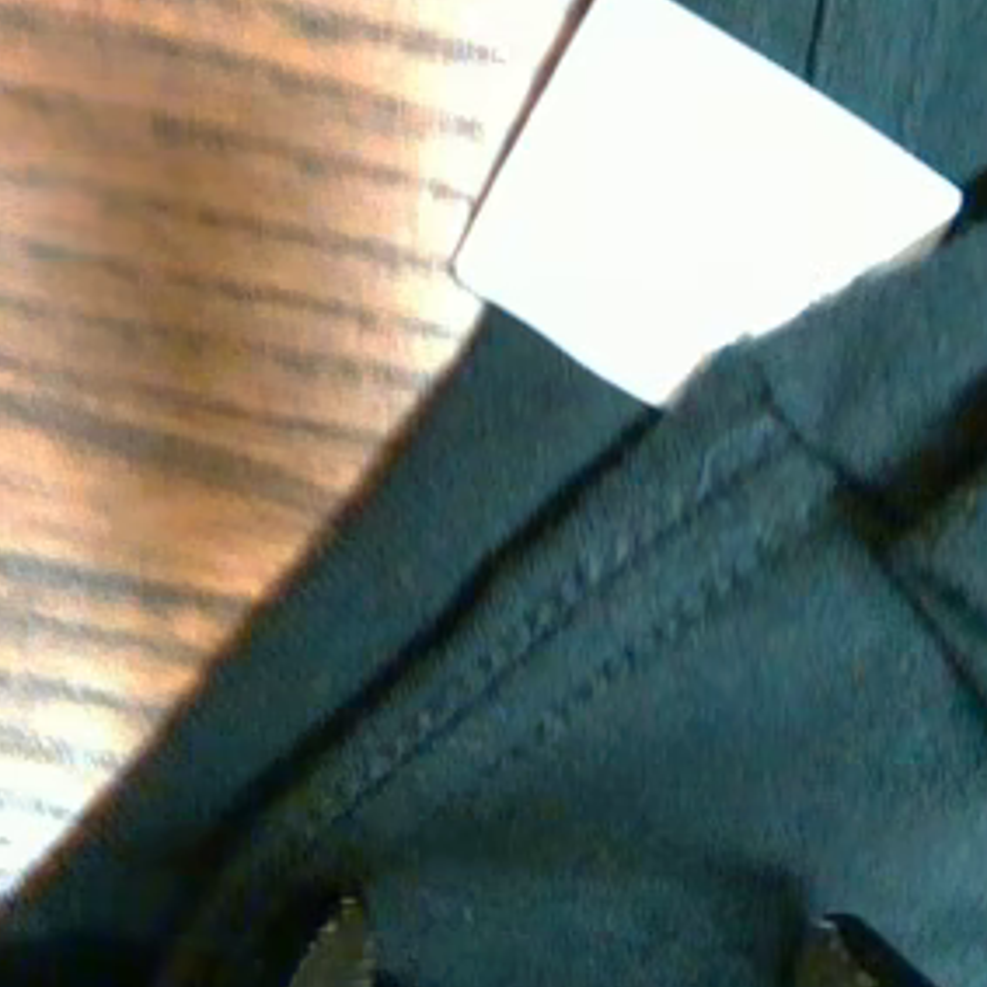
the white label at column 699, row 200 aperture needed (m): 0.028
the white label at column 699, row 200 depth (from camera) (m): 0.093
